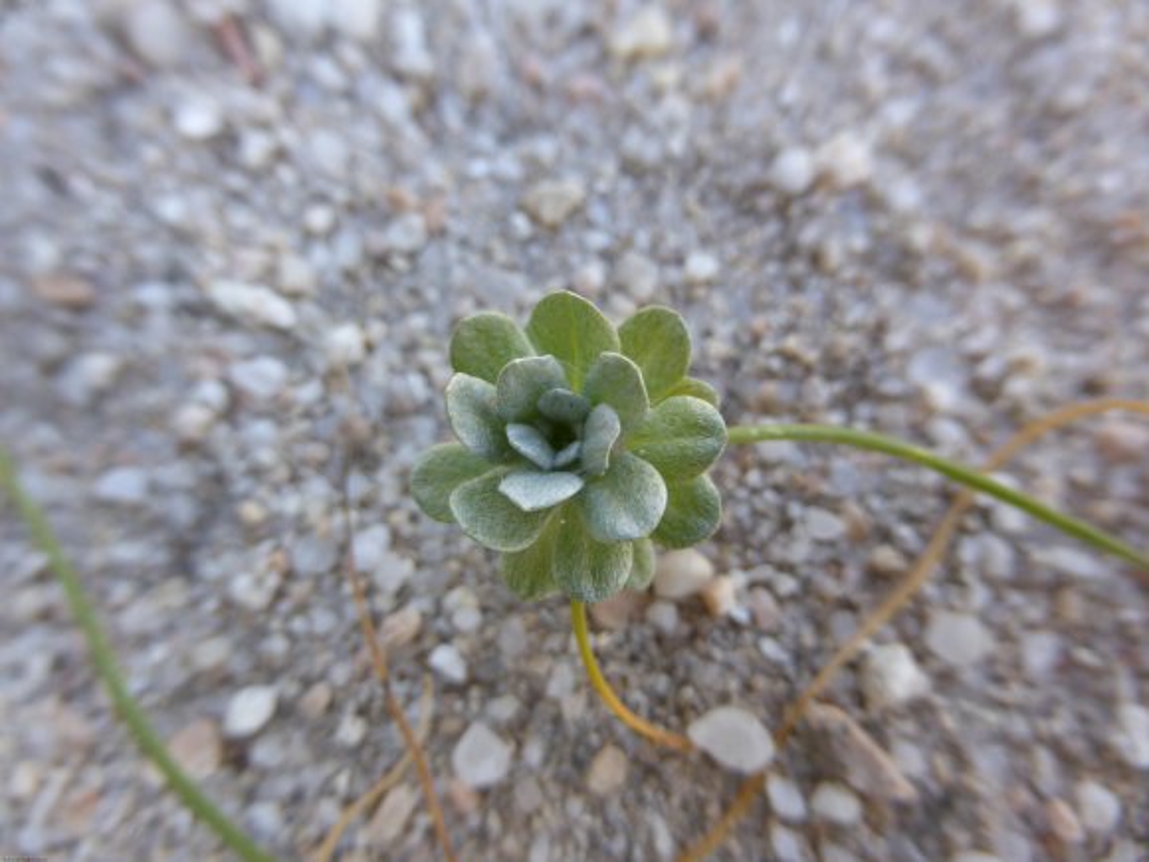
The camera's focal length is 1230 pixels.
gripper aperture needed for the plant stem at (613, 696)? Measure in cm.

0.1

The rosette plant at (575, 444) less wide than 1.1 cm?

Nope

Depth to the rosette plant at (575, 444), please. Measure in cm.

8.7

